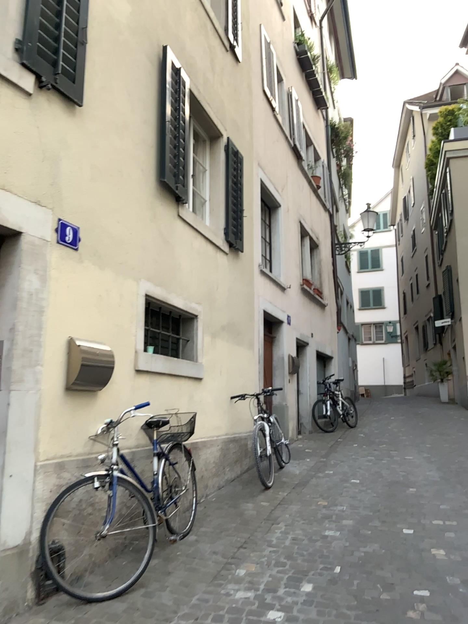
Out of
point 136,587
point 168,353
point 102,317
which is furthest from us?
point 168,353

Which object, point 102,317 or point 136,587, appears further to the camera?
point 102,317

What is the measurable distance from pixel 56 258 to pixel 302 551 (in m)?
2.59

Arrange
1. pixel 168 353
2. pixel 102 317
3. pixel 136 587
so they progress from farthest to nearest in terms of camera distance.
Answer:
pixel 168 353 → pixel 102 317 → pixel 136 587

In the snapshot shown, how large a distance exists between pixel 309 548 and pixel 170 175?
3325 millimetres

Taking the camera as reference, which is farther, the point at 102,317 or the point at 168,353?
the point at 168,353

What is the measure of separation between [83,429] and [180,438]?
1.13m

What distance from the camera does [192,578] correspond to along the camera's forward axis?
10.6ft

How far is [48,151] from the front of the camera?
3.26m

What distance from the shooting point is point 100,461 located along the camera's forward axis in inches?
135

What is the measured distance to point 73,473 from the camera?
3.28 meters

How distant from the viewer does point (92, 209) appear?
365 cm

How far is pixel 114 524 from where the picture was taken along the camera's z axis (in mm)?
3646

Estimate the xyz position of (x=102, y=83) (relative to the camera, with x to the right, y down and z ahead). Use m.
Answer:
(-0.99, -1.69, 3.88)

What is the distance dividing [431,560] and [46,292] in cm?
307

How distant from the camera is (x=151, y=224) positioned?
4496 millimetres

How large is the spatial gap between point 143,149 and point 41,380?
228 cm

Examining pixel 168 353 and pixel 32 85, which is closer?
pixel 32 85

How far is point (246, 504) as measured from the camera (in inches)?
188

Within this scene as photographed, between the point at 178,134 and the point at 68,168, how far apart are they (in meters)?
1.75

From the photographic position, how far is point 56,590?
294 centimetres

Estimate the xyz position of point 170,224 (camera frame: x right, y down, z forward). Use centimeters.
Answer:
(-60, -80, 487)

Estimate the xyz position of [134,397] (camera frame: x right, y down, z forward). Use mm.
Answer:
(-781, 674, 4047)
